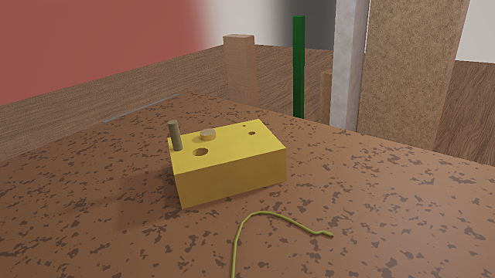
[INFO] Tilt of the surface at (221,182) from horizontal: 90 deg
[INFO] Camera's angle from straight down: 62 deg
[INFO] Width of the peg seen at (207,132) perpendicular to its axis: 2.2 centimeters
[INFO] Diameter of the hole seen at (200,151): 2.1 centimeters
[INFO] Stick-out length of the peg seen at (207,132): 0.9 centimeters
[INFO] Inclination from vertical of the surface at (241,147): 90 deg
